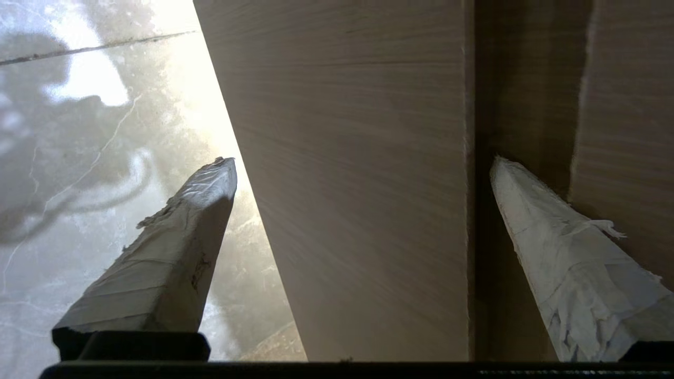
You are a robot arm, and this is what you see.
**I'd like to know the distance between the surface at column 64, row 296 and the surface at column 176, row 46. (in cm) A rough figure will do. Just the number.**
34

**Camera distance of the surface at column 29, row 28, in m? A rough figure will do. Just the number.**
0.34

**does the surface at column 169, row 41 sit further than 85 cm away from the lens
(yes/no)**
No

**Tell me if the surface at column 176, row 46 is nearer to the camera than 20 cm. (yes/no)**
No

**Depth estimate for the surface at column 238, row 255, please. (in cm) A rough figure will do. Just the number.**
56

